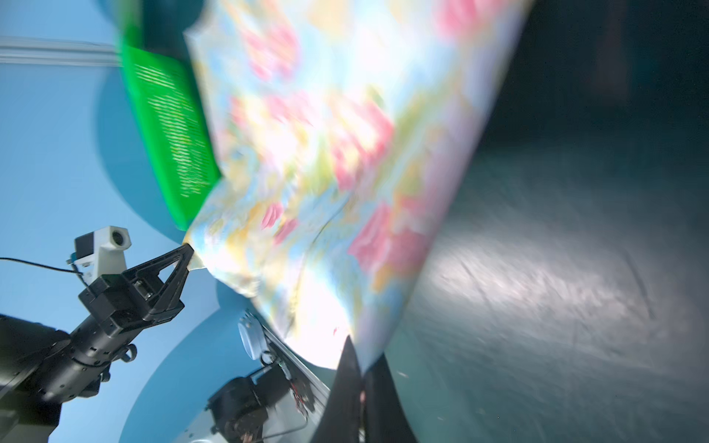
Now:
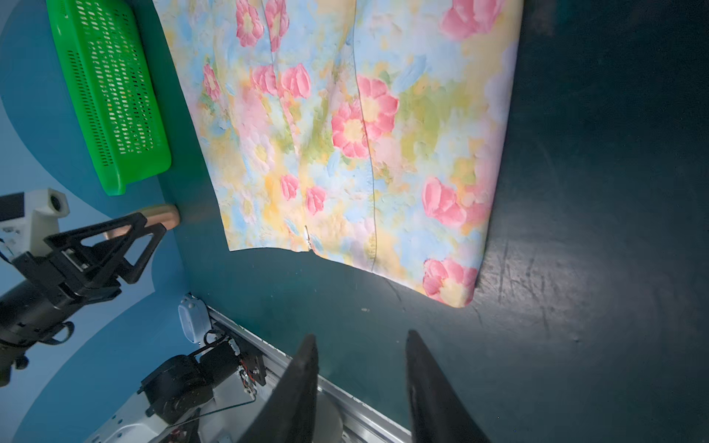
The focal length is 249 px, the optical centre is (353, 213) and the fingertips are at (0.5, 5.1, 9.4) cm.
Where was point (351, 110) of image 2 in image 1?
[349, 138]
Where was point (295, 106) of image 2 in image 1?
[302, 135]
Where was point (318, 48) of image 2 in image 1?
[322, 77]
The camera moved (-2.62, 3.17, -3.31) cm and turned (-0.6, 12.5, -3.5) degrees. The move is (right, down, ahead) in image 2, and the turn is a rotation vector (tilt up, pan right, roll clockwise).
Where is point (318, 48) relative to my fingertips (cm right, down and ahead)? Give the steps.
Same point in image 1: (322, 77)
Lens distortion: small
Corrected for the turn = (322, 77) rotated by (0.6, -12.5, 3.5) degrees = (273, 63)
Shift in x = 273 - 318 = -45 px
Pixels from centre = 273 - 353 = -80 px
Depth = (focal length · move right - pixels from centre · move ahead) / shift = (249 · (-2.62) - (-80) · (-3.31)) / (-45) = (-652.38 - 264.8) / (-45) = -917.18 / (-45) = 20.4 cm
Right of the camera ≈ -2.9 cm
Down from the camera ≈ -12.6 cm
From the fingertips = (right, down, depth) - fingertips = (-2.9, -12.6, 20.4) - (0.5, 5.1, 9.4) = (-3.4, -17.7, 11.0) cm
Between the fingers? no
